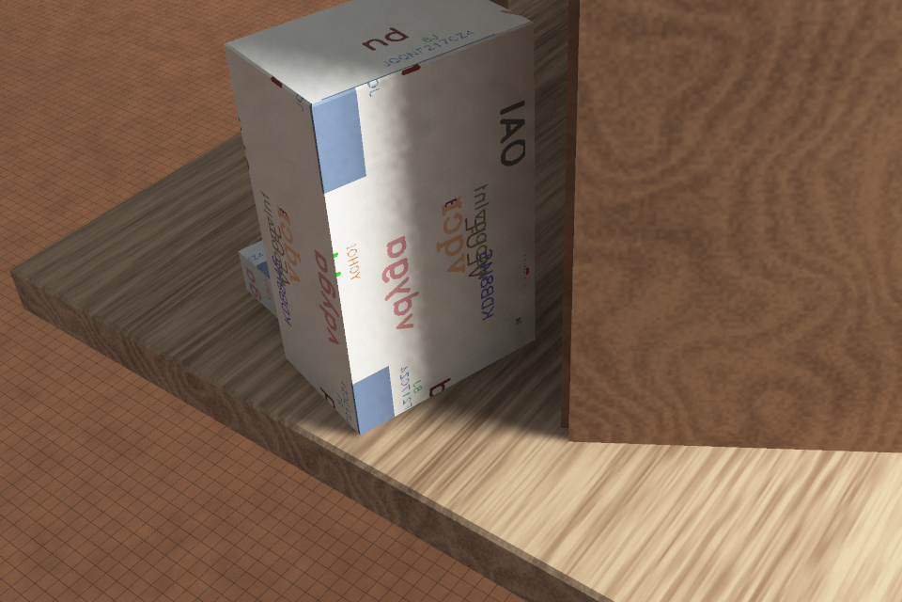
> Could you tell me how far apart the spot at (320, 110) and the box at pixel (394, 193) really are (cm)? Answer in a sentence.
A straight line from the spot at (320, 110) to the box at pixel (394, 193) would be 5.2 centimeters long.
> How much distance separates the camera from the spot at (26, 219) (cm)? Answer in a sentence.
From the lens, the spot at (26, 219) is about 228.4 centimeters away.
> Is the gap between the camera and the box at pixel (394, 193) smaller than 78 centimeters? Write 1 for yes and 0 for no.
1
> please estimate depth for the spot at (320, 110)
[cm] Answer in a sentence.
Looking through the camera, the spot at (320, 110) is about 36.8 centimeters away.
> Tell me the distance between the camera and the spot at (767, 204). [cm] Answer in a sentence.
The spot at (767, 204) has a depth from the camera of 37.3 centimeters.
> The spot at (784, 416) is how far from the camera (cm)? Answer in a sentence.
The distance from the camera to the spot at (784, 416) is 43.6 centimeters.
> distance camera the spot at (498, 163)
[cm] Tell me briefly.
The depth at the spot at (498, 163) is 43.3 centimeters.
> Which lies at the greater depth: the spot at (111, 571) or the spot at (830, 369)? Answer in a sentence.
From the camera's viewpoint, the farther of the spot at (111, 571) and the spot at (830, 369) is the spot at (111, 571).
